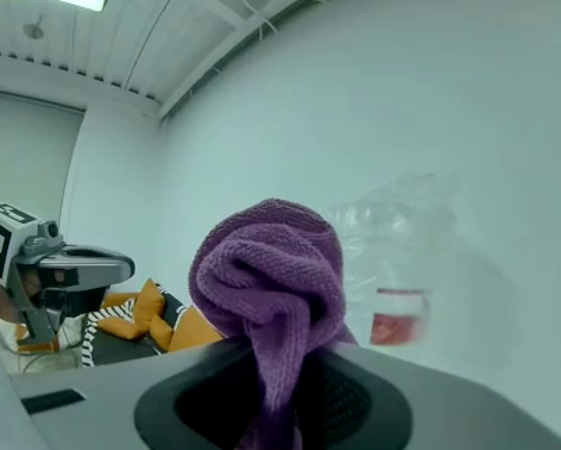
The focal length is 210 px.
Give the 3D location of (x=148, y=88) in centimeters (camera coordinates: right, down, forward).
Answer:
(-154.5, -160.6, 201.8)

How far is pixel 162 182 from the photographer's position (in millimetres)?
2181

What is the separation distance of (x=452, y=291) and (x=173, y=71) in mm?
2783

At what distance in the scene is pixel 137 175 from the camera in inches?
80.15

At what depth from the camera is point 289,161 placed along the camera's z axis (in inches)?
37.12

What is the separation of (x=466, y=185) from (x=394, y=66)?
535 millimetres

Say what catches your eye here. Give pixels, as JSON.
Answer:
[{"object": "purple knitted cloth", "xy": [270, 277]}]

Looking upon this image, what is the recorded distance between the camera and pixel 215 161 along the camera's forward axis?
139.9cm

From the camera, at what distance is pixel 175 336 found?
111.2 cm

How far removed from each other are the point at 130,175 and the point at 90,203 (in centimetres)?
51.3

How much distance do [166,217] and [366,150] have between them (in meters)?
1.855

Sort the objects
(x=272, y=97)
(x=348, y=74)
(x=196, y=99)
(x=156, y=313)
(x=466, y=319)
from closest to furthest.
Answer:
(x=466, y=319), (x=348, y=74), (x=272, y=97), (x=156, y=313), (x=196, y=99)

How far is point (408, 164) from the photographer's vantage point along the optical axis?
59.3 cm

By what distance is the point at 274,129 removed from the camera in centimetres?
104.8

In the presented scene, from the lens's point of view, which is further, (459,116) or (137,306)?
(137,306)

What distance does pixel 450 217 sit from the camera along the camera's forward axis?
0.493m

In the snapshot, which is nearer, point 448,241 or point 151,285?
point 448,241

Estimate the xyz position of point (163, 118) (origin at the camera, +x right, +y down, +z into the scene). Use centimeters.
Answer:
(-144.7, -133.5, 229.6)
